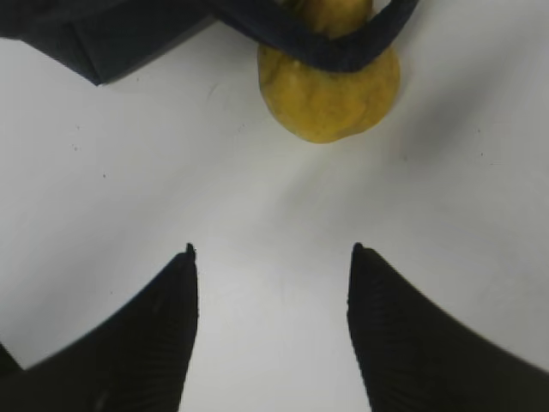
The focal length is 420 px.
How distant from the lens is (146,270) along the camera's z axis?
0.251m

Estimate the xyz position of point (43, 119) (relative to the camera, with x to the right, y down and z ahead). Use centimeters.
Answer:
(-14.6, -4.4, 26.5)

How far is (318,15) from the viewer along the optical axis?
172mm

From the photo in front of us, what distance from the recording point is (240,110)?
25.2cm

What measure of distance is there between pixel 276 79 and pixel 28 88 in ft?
0.567

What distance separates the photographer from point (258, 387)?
238 millimetres

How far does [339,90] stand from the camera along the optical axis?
0.188m

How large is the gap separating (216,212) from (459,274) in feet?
0.462

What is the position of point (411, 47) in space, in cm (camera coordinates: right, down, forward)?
(7.7, -8.2, 24.3)

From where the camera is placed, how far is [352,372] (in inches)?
9.21

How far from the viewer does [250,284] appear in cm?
24.3

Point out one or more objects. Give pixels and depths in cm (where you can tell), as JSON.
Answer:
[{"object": "handle", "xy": [317, 47]}, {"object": "pear", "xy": [330, 95], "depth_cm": 19.0}]

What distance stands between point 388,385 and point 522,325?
17.8cm

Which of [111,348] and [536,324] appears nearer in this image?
[111,348]

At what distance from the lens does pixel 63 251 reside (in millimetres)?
258

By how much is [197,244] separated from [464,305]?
0.503 ft

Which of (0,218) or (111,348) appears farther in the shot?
(0,218)

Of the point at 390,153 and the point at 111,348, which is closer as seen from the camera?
the point at 111,348
